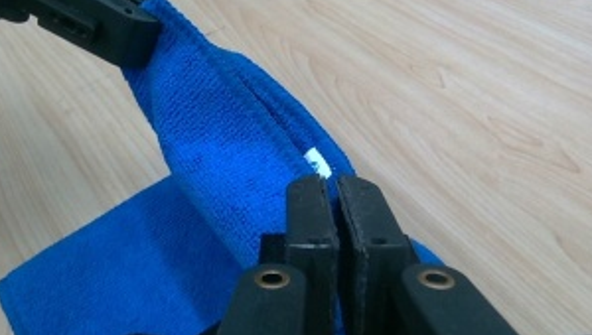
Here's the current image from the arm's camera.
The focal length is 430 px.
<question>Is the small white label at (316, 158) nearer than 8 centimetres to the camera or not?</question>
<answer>no</answer>
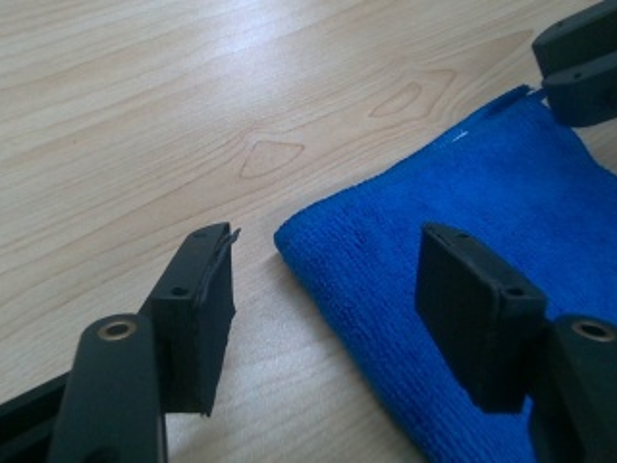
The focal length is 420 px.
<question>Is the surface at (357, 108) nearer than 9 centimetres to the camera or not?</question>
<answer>no</answer>
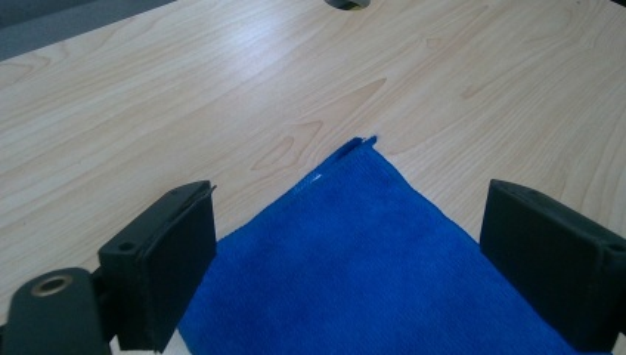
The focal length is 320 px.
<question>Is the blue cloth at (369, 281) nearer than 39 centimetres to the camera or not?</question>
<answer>yes</answer>
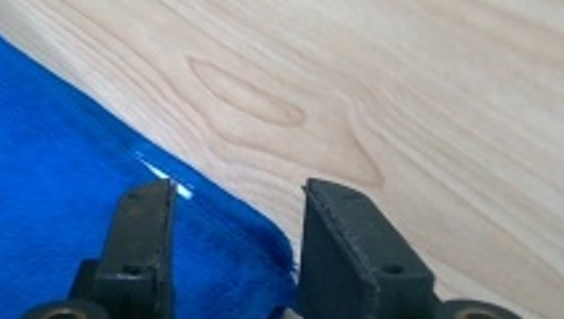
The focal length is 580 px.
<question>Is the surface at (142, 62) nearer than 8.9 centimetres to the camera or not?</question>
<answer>no</answer>
